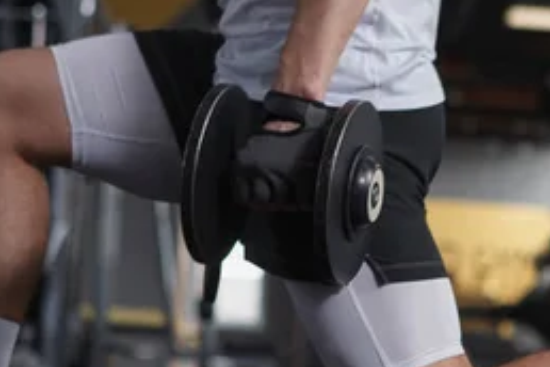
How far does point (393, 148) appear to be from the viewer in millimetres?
2203

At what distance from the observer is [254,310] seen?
1278 centimetres

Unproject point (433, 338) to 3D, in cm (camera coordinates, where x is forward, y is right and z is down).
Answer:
(219, 19, 19)

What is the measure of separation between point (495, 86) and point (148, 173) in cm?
1988

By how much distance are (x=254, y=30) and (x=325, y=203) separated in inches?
13.6

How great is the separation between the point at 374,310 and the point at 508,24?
604 inches

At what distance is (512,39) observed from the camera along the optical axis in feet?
58.9

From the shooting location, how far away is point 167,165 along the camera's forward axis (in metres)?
2.29

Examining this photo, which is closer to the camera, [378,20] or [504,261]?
[378,20]

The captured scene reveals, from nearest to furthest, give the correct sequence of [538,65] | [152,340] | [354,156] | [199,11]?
[354,156], [152,340], [199,11], [538,65]

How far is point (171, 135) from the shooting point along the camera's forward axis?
7.49ft

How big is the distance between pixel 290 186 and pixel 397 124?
267mm

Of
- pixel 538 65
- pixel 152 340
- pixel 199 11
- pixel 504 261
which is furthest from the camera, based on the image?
pixel 504 261

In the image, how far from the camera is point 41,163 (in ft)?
7.69

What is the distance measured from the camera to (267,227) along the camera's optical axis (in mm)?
2076

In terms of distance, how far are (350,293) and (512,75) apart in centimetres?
1805

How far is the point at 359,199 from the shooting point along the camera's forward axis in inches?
79.2

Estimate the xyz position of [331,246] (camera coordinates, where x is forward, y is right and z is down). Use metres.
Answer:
(2.02, 0.06, 0.07)

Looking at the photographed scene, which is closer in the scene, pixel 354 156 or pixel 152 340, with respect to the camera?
pixel 354 156

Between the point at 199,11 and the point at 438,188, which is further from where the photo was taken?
the point at 438,188

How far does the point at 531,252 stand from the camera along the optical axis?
23912 mm

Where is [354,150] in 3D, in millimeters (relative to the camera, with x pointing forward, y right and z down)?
(2008, 90, -37)

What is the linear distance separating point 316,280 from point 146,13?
32.1 feet
